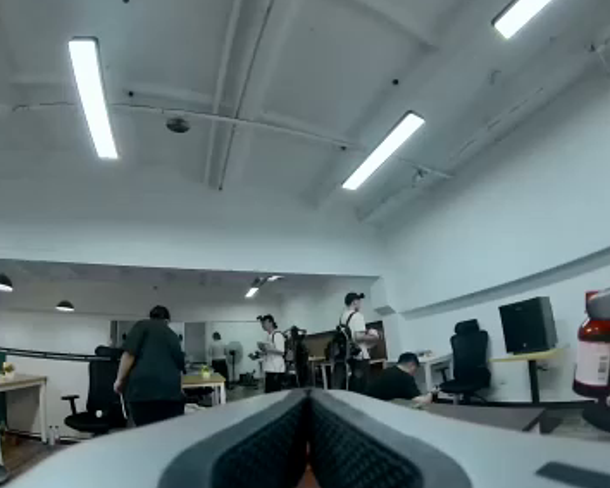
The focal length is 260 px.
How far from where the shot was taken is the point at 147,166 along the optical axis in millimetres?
3347

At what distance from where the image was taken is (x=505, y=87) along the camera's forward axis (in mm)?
2153

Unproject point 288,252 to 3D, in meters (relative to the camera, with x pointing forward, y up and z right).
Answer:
(3.804, -0.125, -0.241)

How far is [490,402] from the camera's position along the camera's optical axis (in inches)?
96.67

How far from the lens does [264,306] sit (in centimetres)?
587.7

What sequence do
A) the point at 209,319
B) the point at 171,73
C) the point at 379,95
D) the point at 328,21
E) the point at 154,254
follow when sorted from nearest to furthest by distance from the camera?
the point at 328,21
the point at 171,73
the point at 379,95
the point at 154,254
the point at 209,319

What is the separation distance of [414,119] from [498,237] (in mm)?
1755

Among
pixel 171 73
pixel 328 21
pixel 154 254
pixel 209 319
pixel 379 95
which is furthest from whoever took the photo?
pixel 209 319

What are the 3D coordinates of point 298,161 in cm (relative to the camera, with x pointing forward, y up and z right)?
(352.5, 114.7, -8.4)

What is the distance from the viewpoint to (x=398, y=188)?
149.76 inches

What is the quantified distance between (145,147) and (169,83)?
1.08m

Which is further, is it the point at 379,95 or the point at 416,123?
the point at 379,95

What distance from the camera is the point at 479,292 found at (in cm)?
289.7

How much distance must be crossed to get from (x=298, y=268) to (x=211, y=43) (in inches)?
114.62

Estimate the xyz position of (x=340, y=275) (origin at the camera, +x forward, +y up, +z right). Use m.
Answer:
(4.030, -0.486, 0.556)

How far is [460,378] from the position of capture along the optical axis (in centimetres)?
269.2

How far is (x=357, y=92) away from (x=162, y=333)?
296.5 centimetres

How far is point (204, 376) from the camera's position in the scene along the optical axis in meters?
3.12

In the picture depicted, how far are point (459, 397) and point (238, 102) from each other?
4413mm

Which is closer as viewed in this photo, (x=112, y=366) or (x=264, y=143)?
(x=112, y=366)

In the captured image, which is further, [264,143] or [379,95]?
[264,143]

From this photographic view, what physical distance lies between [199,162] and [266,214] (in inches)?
47.85

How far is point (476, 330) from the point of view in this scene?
110.66 inches
